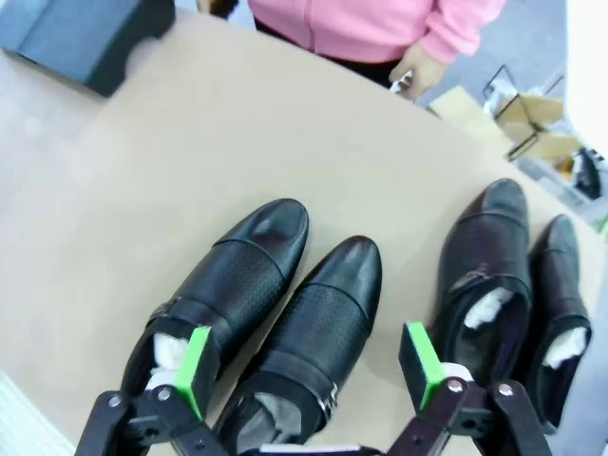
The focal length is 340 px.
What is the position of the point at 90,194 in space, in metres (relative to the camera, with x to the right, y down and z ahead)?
(-0.264, -0.050, 0.367)

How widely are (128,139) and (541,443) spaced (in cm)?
46.4

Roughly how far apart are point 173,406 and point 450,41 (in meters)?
0.571

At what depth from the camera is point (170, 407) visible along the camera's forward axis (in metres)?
0.086

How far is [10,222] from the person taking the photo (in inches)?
13.92

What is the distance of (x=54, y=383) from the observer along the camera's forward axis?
31.0cm

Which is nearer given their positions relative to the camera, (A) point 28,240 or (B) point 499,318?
(B) point 499,318

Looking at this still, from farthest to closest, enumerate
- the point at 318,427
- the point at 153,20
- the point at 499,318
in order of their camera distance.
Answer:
the point at 153,20 → the point at 499,318 → the point at 318,427

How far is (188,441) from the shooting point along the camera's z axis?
7.4 centimetres

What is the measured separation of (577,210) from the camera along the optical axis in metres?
1.220

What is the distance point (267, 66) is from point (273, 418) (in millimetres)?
407

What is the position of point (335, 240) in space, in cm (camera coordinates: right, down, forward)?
(3.3, 0.6, 36.5)

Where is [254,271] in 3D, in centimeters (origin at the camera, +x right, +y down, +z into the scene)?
(-4.2, 3.0, 28.3)

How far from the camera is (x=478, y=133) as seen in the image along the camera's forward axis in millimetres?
1175

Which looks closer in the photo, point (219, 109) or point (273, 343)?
point (273, 343)

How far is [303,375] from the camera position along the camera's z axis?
0.819 ft

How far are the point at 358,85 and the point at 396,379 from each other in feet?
1.172

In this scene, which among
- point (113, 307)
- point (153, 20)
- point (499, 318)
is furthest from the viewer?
point (153, 20)

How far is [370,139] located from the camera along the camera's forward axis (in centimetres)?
39.6

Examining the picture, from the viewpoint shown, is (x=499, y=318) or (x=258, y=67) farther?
(x=258, y=67)

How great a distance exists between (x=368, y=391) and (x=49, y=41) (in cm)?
62.9

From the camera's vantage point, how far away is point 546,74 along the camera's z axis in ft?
5.145

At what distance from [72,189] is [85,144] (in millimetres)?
64
